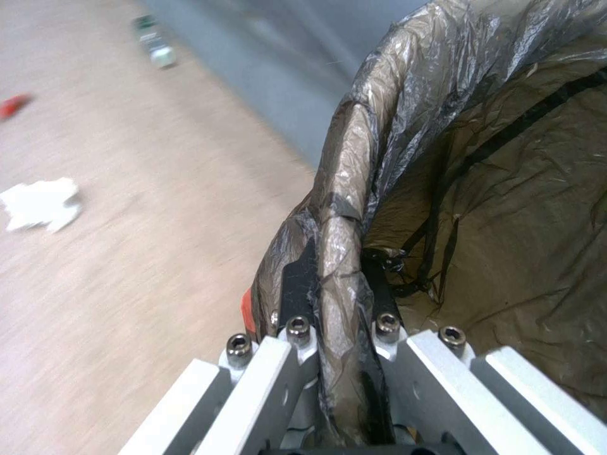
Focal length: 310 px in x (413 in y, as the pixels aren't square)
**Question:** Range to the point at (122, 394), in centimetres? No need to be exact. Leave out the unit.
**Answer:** 43

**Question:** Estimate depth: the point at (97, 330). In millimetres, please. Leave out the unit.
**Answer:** 471

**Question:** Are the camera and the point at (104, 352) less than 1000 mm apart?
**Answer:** yep

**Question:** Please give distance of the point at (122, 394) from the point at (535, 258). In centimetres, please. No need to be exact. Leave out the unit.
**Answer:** 50

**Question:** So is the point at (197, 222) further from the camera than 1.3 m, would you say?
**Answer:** nope

